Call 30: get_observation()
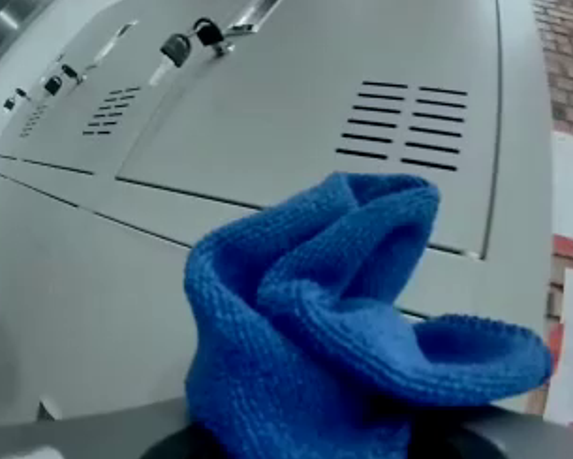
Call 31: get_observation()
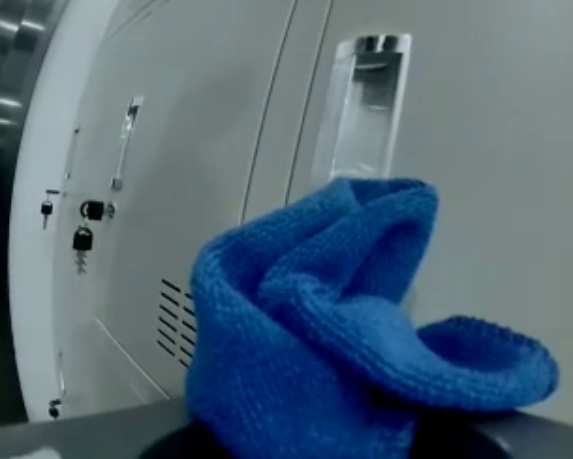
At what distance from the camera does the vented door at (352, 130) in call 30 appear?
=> 152 millimetres
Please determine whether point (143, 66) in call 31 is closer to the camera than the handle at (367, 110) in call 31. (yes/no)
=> No
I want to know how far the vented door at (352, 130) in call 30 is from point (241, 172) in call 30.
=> 69 millimetres
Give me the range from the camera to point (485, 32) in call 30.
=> 147 millimetres
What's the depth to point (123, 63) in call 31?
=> 378 millimetres
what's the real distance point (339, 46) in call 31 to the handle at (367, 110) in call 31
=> 48 millimetres
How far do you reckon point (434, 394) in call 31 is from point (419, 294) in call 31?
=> 63 millimetres
